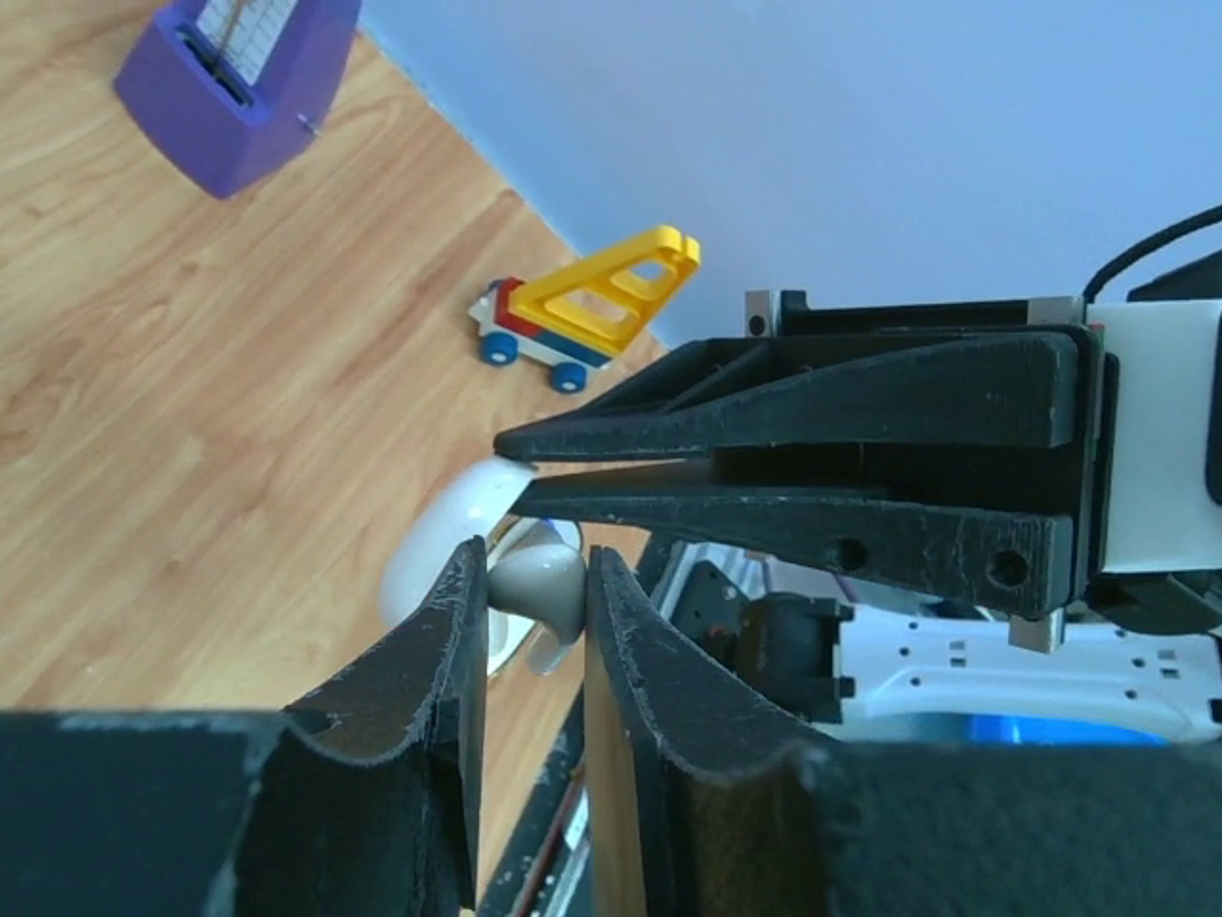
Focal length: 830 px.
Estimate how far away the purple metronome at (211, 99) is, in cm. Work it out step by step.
Real size ≈ 12.3 cm
Edge pixels: (123, 99), (331, 99)
Apparent size = 331 - 123 = 208 px
Distance from the camera = focal length * real size / apparent size = 830 * 12.3 / 208 = 49.1 cm
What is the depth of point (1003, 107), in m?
0.552
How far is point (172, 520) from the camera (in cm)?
44.9
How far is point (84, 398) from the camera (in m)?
0.440
